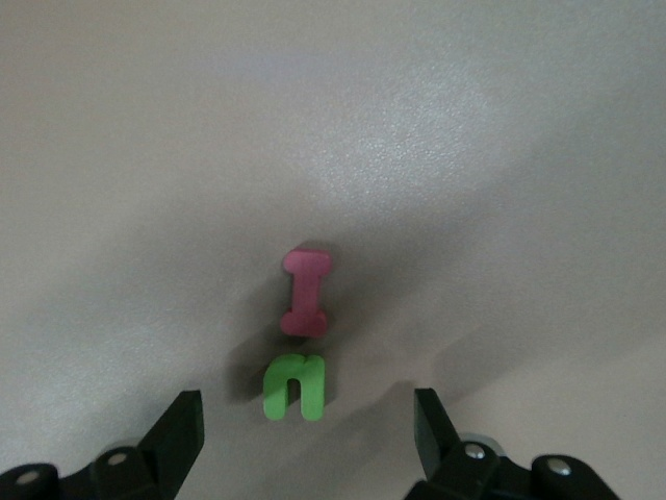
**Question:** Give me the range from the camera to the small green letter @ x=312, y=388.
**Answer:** 0.15 m

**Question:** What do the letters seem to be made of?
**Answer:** They look like plastic or foam.

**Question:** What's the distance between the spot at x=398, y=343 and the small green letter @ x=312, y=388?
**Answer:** 0.04 m

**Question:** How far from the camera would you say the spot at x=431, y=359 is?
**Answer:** 0.16 m

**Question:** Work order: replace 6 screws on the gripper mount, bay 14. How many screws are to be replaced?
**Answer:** The work order says 6 screws.

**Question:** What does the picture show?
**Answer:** A pink letter I and a green letter n lie on a pale surface, with black gripper fingers at the bottom edge.

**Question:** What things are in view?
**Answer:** A pink letter, a green letter and two black gripper fingers are in view.

